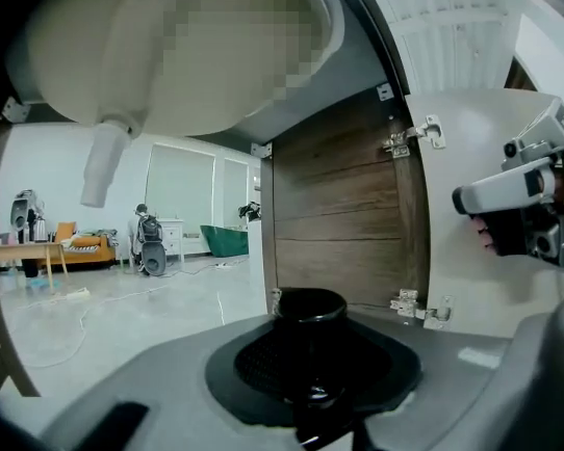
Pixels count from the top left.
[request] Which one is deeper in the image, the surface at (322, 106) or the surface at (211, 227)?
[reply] The surface at (211, 227)
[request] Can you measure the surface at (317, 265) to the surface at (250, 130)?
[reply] 44.1 cm
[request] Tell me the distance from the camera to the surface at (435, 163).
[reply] 16.5 cm
